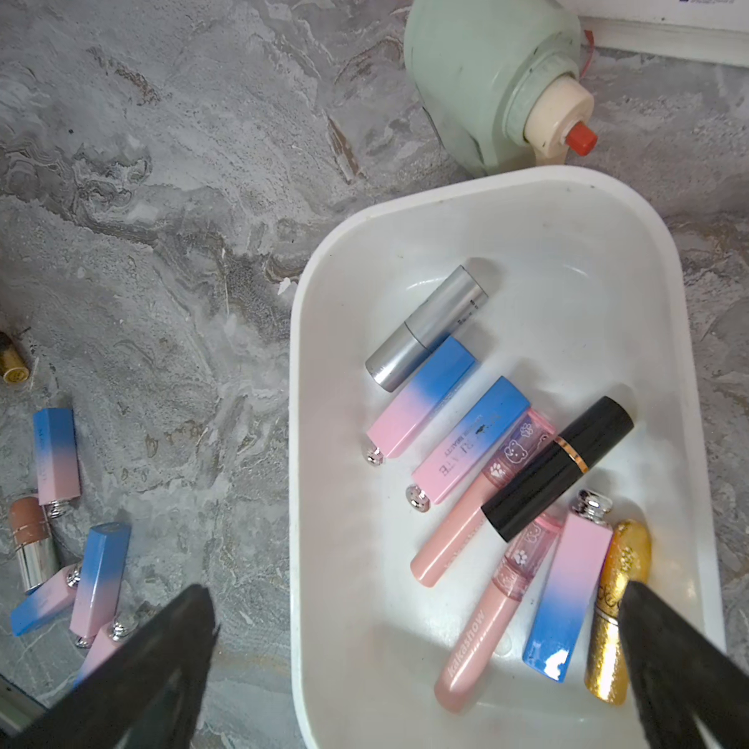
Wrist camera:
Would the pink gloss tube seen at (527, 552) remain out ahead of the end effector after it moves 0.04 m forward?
Yes.
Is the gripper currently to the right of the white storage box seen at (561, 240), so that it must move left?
No.
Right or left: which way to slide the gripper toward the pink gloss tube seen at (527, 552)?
Right.
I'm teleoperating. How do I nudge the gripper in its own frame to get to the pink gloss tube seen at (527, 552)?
Right: 0.052 m, down: 0.081 m and forward: 0.087 m.
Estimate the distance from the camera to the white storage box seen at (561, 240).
0.207 m.
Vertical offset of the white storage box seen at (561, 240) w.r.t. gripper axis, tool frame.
Up: 0.049 m.
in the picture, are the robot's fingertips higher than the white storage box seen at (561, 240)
No.
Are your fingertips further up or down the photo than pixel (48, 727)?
Up.
